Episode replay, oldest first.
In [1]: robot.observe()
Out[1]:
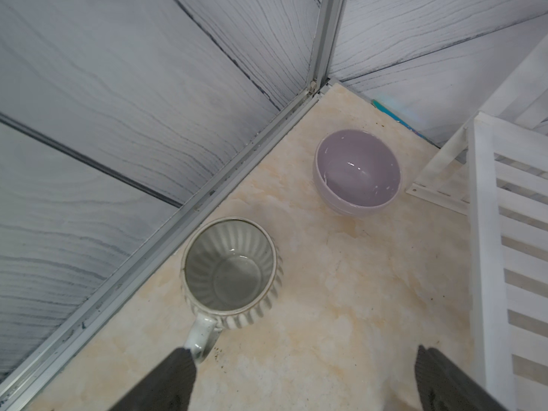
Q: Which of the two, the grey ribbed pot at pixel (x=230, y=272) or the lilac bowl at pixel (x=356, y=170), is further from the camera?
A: The lilac bowl
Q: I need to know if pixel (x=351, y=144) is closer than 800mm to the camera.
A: Yes
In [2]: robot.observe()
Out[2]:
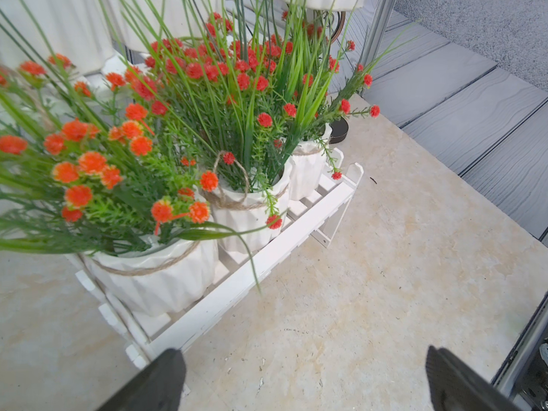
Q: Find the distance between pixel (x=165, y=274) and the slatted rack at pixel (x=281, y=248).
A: 118mm
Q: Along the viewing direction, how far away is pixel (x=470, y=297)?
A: 406mm
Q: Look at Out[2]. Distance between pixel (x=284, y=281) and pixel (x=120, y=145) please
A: 308mm
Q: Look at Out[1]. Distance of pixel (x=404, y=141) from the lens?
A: 418mm
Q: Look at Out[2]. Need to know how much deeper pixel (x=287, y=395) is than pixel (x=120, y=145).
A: 173mm
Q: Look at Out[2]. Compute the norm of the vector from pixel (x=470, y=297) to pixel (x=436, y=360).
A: 443mm
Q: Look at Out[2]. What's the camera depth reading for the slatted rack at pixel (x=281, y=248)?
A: 264mm
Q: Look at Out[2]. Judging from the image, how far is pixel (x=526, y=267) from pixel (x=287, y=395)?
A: 527mm
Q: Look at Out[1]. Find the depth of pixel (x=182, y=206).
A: 374mm
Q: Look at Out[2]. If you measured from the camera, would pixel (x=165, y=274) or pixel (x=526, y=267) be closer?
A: Pixel (x=165, y=274)
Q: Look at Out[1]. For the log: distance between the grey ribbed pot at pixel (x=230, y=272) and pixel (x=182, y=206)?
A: 132mm
